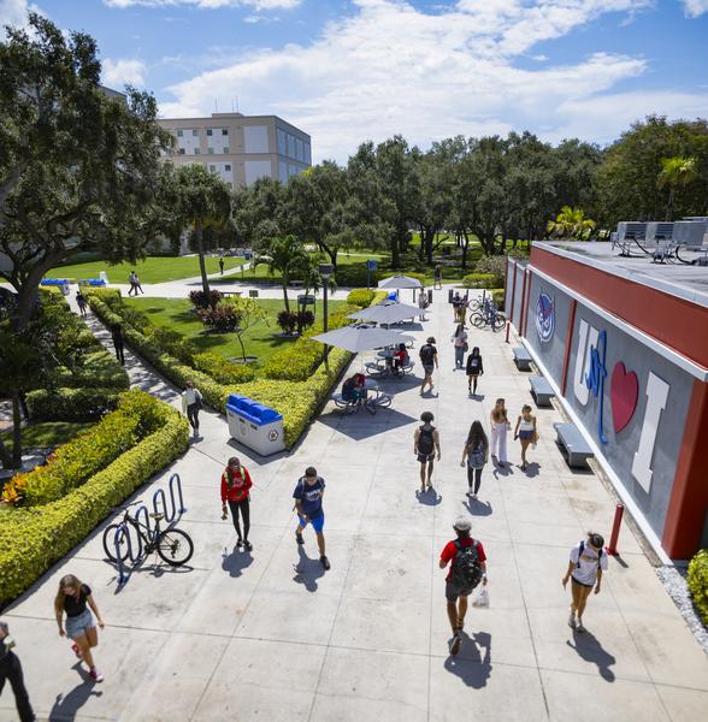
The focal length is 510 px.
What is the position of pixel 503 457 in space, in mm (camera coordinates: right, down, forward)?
(3187, 2061, 10773)

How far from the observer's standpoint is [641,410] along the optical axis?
29.3 feet

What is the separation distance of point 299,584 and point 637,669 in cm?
441

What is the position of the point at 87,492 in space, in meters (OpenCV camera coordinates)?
(-4.68, 2.32, 8.90)

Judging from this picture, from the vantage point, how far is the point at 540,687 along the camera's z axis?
18.8 feet

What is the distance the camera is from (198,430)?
12898 mm

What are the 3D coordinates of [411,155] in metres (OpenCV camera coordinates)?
(5.57, -19.98, 49.31)

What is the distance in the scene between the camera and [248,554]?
8.14m

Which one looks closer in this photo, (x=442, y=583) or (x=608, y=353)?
(x=442, y=583)

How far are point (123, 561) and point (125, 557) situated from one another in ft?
0.23

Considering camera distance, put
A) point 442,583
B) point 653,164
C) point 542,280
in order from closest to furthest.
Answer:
point 442,583, point 542,280, point 653,164

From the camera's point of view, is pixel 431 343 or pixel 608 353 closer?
pixel 608 353

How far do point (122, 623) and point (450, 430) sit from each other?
27.8ft

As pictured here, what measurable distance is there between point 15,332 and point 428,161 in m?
48.9

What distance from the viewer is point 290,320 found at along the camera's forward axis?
76.2 feet

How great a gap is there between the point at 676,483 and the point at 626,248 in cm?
1054

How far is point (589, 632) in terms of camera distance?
6.48 metres

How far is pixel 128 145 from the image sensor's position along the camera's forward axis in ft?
60.0

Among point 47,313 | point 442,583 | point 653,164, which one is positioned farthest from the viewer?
point 653,164

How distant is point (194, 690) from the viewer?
5793 millimetres

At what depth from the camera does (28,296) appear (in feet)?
68.0

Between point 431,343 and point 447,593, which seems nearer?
point 447,593

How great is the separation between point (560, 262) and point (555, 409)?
15.0 feet
